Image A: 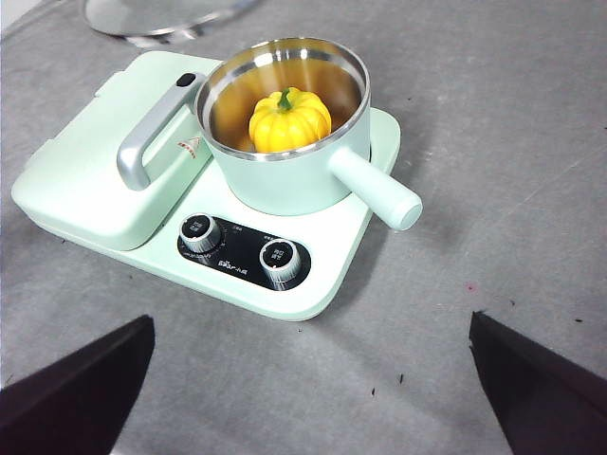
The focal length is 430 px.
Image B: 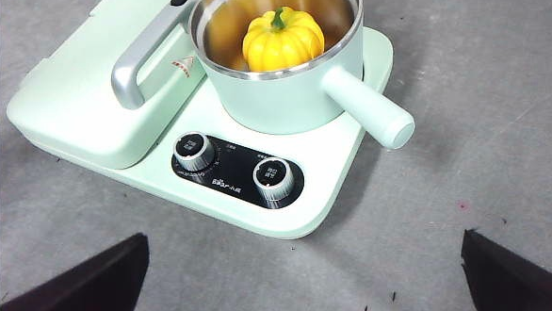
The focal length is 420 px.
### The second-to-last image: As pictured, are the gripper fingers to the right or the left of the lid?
right

